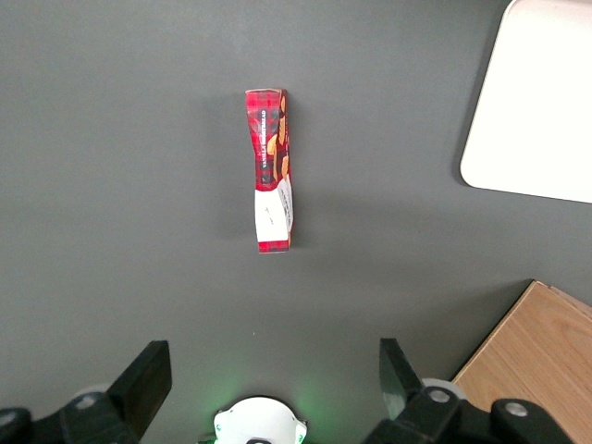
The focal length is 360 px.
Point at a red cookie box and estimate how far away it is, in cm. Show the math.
Pixel: (271, 171)
Endpoints: (265, 89), (275, 251)
Size in pixels = sqrt((275 - 265)^2 + (251 - 89)^2) = 162 px
Physical size ≈ 21.5 cm
Depth = focal length * physical size / size in pixels = 360 * 21.5 / 162 = 47.8 cm
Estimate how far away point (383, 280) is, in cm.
62.2
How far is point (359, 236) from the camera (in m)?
0.593
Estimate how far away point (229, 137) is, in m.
0.540
